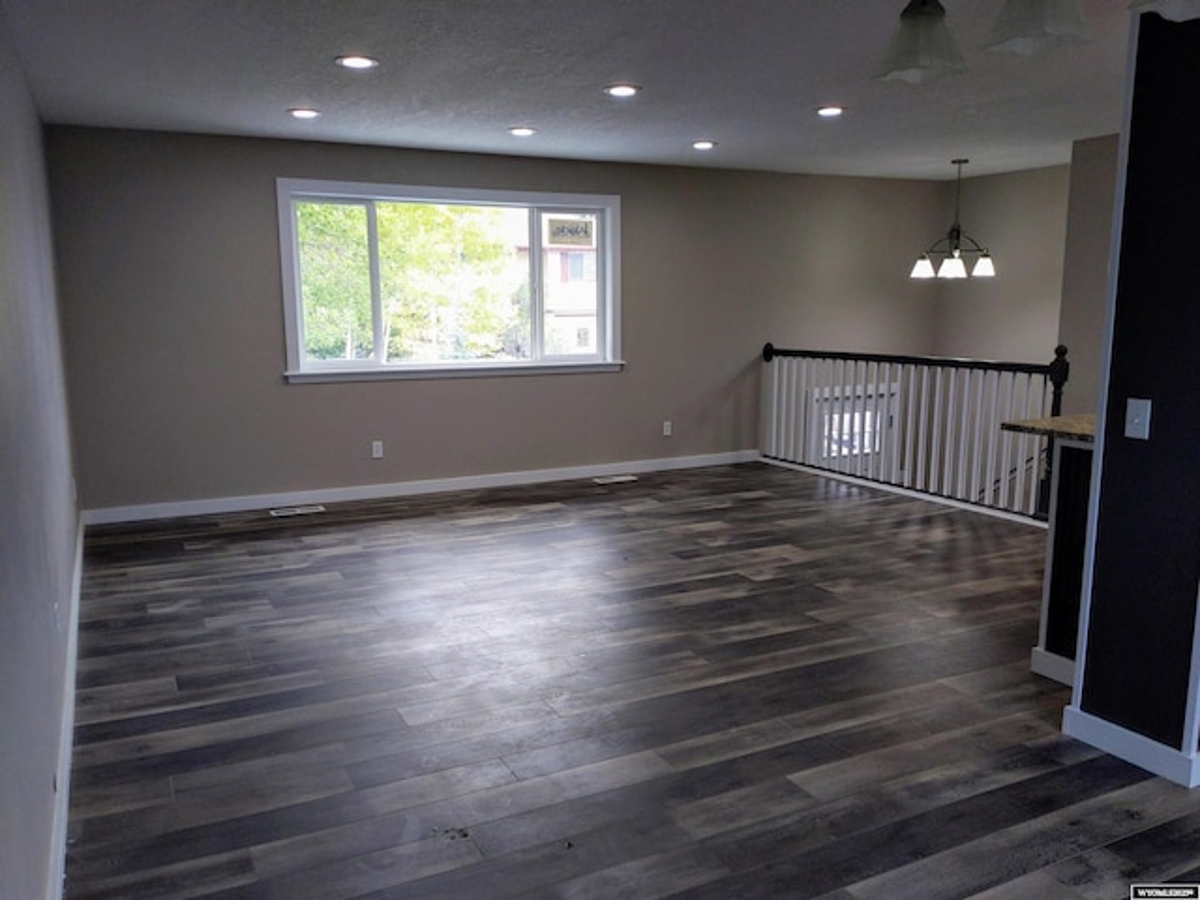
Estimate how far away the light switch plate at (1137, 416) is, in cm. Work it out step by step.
Endpoints: (1139, 398), (1136, 440)
Real size ≈ 12.3 cm
Size in pixels = √((1139 − 1136)² + (440 − 398)²) = 42 px
Focal length ≈ 900 px
Distance from the camera = focal length × real size ÷ size in pixels = 900 × 12.3 ÷ 42 = 263.6 cm
